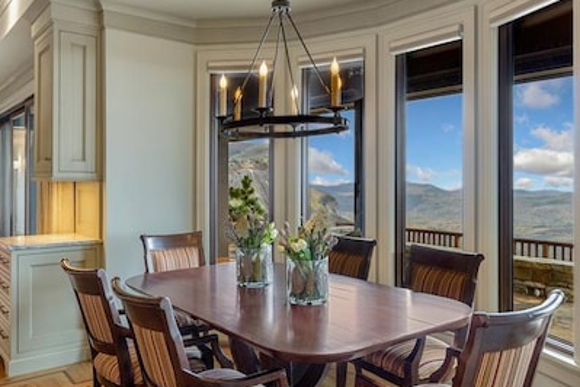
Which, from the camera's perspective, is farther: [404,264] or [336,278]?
[404,264]

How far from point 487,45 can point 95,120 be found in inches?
109

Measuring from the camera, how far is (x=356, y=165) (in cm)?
406

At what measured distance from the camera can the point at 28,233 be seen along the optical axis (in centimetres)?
606

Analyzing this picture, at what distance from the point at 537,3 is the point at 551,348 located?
1887 mm

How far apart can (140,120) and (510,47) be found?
259 centimetres

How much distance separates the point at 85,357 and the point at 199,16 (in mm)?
2898

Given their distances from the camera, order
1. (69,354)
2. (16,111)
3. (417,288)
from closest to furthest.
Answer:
(417,288)
(69,354)
(16,111)

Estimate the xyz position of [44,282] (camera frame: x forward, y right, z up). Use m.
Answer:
(3.39, -1.79, -0.65)

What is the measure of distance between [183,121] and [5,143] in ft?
17.1

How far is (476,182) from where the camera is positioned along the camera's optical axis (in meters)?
3.28

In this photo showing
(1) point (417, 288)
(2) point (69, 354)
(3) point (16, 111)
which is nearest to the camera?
(1) point (417, 288)

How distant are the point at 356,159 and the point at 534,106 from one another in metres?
1.30

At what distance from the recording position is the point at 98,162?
148 inches

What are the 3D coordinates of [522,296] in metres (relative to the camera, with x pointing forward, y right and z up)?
(3.25, 1.41, -0.64)

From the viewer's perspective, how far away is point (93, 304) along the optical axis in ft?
7.18

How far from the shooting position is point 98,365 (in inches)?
92.9

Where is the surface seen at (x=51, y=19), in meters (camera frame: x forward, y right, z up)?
(3.56, -1.77, 1.29)

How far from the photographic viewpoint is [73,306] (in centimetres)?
356

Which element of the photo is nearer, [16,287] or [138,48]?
[16,287]

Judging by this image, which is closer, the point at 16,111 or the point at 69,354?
the point at 69,354

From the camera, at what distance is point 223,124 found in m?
2.58

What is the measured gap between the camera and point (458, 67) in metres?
3.56
